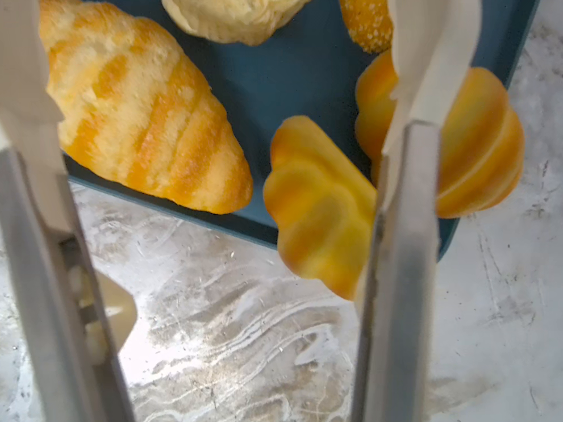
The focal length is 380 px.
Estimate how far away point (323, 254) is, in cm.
15.6
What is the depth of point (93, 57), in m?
0.15
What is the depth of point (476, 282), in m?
0.24
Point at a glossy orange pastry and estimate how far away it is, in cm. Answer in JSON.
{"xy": [146, 130], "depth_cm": 16.0}
